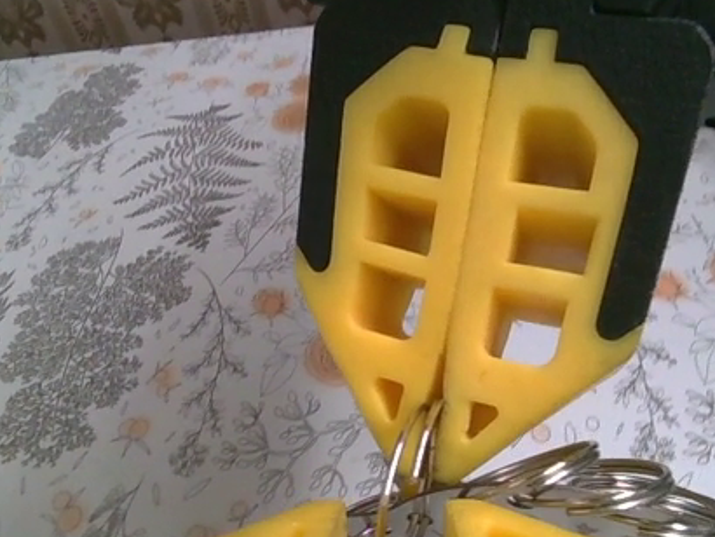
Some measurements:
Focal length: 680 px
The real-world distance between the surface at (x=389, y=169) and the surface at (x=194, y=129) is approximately 430mm.
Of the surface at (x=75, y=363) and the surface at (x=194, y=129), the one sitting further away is the surface at (x=194, y=129).
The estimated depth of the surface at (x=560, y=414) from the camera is 293mm.
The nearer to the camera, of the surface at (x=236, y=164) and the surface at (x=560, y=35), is the surface at (x=560, y=35).
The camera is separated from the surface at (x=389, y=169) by 96mm.
